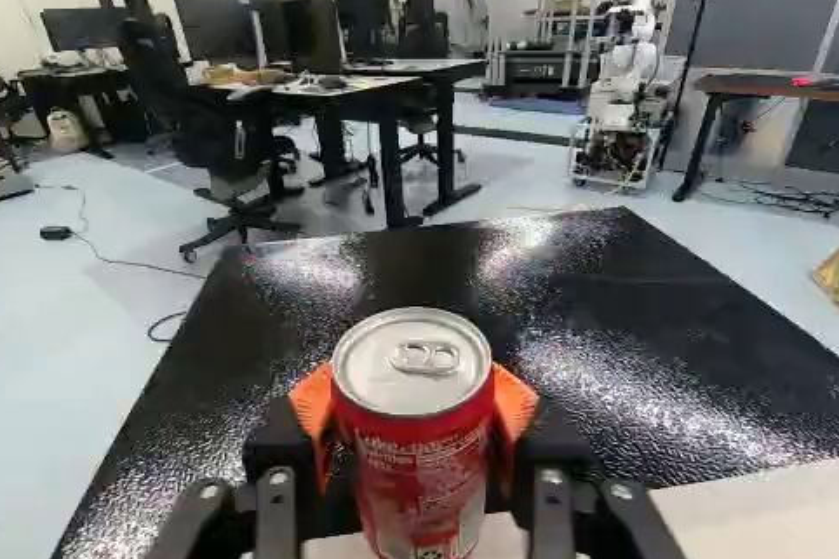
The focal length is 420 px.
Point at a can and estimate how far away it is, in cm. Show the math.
Position in the image: (413, 366)
Endpoints: (352, 440), (486, 440)
Span in the image = 486 − 352 = 134 px
Actual span ≈ 4.5 cm
Depth = focal length × actual span / span in the image = 420 × 4.5 / 134 = 14.1 cm
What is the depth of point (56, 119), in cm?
420.6
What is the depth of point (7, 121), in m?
4.344
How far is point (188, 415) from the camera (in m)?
0.264
